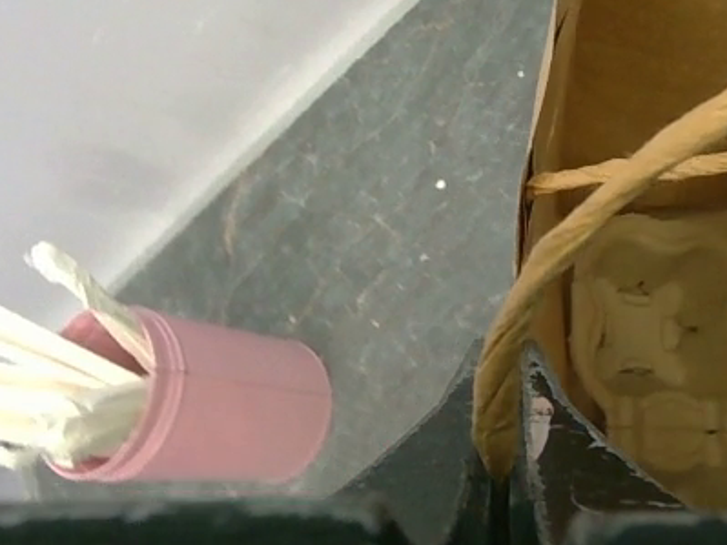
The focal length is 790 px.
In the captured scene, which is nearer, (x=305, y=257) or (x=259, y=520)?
(x=259, y=520)

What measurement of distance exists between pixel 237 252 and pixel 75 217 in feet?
0.48

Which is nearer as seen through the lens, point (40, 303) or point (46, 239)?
point (46, 239)

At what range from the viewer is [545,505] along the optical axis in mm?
73

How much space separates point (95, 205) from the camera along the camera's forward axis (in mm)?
718

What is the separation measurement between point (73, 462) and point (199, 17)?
1.073 ft

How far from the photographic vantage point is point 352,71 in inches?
25.82

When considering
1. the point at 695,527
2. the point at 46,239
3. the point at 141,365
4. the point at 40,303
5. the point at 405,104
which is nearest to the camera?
the point at 695,527

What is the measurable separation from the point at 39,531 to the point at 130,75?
0.64m

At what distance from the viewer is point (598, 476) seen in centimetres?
8.1

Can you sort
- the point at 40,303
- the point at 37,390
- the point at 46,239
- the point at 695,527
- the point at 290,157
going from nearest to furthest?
the point at 695,527
the point at 37,390
the point at 290,157
the point at 46,239
the point at 40,303

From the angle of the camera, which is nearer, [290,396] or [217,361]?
[217,361]

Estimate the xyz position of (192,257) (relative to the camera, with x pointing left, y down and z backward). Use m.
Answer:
(0.142, -0.013, -0.717)

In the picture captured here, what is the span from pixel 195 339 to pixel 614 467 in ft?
1.47

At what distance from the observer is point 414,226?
1.903 ft

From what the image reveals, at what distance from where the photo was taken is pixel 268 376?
545 millimetres

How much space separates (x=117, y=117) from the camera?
0.66m

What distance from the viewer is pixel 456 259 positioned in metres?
0.55

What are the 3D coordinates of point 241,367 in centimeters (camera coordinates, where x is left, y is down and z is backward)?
(7.5, 6.0, -52.7)

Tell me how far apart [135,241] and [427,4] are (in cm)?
33.7

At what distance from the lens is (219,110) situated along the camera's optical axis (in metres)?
0.69

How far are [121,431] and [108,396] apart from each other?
25 mm

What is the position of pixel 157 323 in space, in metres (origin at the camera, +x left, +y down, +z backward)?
(0.119, 0.030, -0.499)
